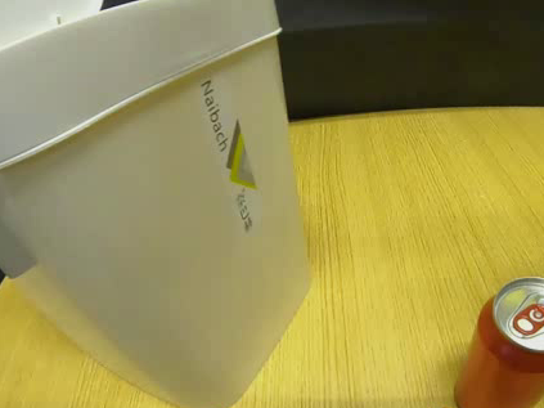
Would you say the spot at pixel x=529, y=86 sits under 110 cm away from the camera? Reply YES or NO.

YES

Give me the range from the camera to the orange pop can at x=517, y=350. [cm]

15.7 cm

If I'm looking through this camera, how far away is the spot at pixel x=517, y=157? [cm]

46.3 cm

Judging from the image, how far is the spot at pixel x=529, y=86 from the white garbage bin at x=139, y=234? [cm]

62.3 cm

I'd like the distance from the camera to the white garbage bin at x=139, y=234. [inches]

7.0 in

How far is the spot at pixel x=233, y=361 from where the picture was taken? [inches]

10.2 in

